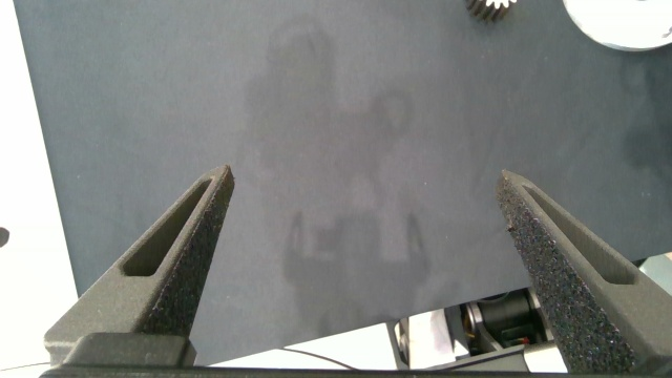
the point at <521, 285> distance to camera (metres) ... 0.318
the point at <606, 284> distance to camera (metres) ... 0.077
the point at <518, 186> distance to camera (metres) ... 0.111
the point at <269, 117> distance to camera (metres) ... 0.330
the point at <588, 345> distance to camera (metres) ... 0.077
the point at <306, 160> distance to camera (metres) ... 0.328
